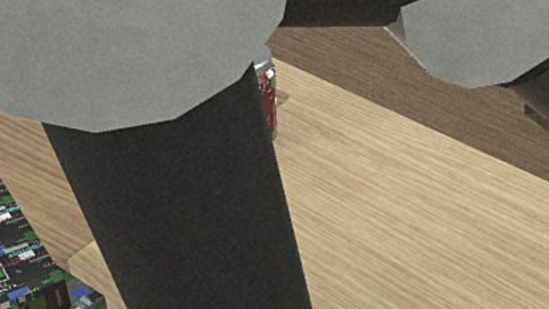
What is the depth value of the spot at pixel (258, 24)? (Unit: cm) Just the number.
24.0

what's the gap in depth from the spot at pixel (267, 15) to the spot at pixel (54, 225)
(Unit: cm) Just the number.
58.0

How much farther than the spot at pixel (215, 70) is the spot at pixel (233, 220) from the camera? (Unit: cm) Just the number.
5.8

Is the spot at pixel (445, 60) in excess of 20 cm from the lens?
yes

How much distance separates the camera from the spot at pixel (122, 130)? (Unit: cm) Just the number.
26.7

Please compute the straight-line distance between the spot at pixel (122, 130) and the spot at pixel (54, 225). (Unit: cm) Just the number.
58.3

